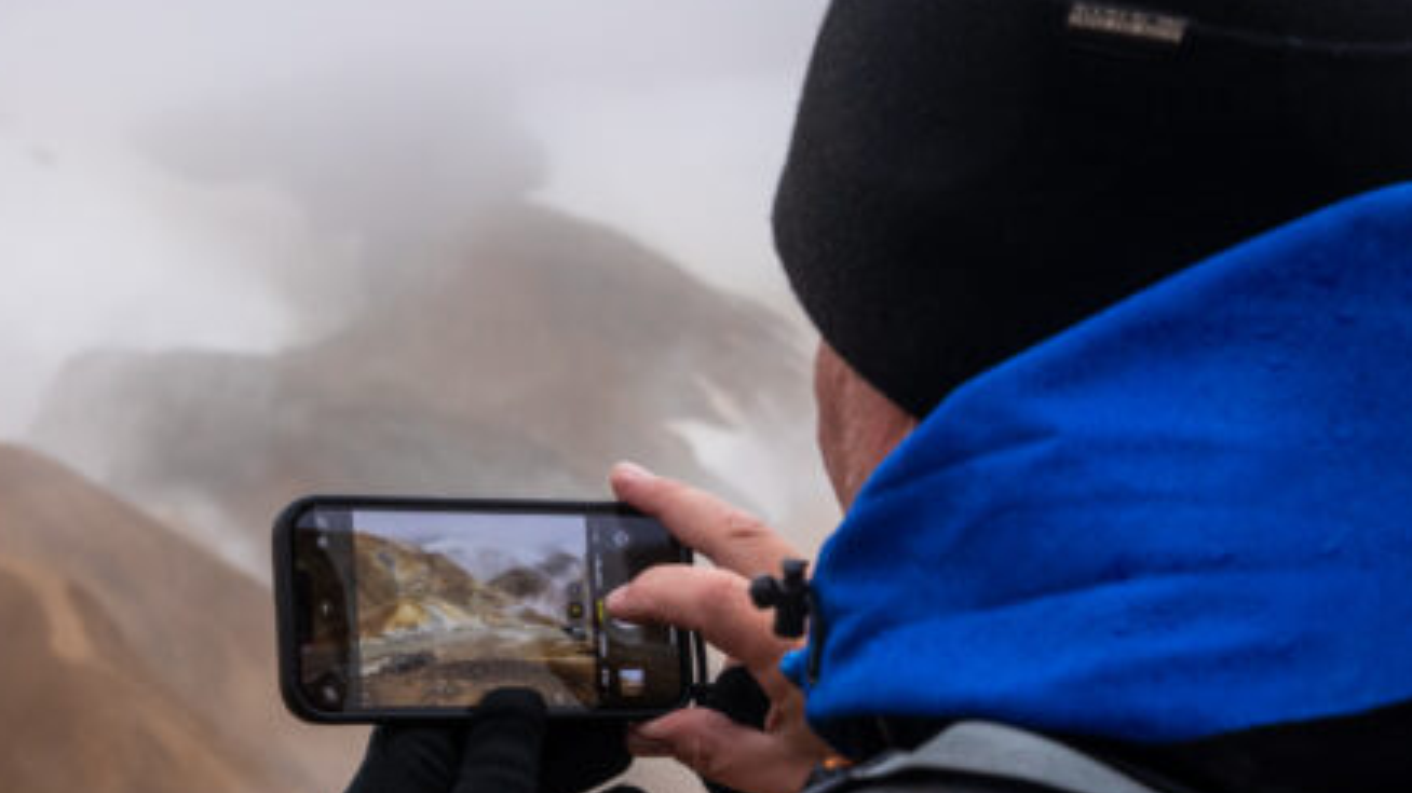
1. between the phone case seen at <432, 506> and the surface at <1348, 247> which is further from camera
the phone case seen at <432, 506>
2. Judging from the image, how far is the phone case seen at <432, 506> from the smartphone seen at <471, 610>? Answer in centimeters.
4.2 centimeters
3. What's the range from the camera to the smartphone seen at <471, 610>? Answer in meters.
0.842 meters
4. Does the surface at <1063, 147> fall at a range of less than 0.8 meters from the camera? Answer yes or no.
yes
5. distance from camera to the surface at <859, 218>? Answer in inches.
24.9 inches
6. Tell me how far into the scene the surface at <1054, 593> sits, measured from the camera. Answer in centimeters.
54.5 centimeters
